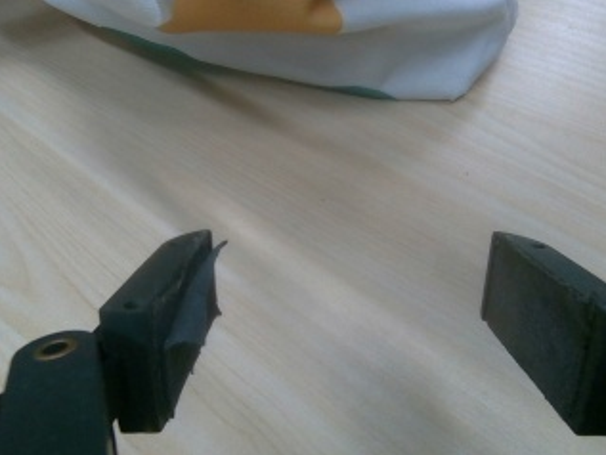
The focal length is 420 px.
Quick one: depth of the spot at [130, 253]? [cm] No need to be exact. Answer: 16 cm
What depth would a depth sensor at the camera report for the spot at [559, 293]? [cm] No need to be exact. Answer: 7 cm
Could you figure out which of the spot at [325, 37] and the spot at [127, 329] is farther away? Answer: the spot at [325, 37]
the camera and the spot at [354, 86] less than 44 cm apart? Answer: yes
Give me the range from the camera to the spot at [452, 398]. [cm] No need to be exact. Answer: 13 cm
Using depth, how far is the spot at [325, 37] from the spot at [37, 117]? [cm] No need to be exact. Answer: 15 cm
